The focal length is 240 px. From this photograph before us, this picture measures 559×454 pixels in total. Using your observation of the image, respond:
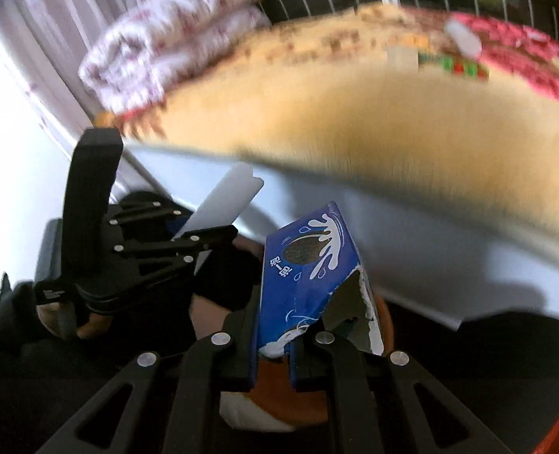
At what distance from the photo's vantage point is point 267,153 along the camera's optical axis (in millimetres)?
237

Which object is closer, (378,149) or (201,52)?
(378,149)

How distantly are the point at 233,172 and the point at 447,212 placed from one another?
189 mm

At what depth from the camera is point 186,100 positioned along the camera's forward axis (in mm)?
341

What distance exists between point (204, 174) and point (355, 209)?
34.1cm

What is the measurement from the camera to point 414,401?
0.156 ft

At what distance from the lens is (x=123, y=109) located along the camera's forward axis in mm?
586

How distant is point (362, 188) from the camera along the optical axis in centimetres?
20.8

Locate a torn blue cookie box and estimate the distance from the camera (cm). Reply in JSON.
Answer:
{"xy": [307, 276], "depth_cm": 10.8}

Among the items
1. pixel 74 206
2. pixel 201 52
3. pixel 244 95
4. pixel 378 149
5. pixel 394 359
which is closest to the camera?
pixel 394 359

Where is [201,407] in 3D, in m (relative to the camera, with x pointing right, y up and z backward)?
(-0.021, -0.049, -0.049)

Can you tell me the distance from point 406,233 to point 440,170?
0.145 m

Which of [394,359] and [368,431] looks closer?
[368,431]

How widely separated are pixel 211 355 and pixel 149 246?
0.112m

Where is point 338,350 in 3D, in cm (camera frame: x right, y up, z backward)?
(2.0, -4.2, -7.2)

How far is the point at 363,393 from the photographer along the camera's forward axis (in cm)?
5.4

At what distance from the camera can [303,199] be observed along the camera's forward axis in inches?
13.97

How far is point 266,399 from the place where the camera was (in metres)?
0.293
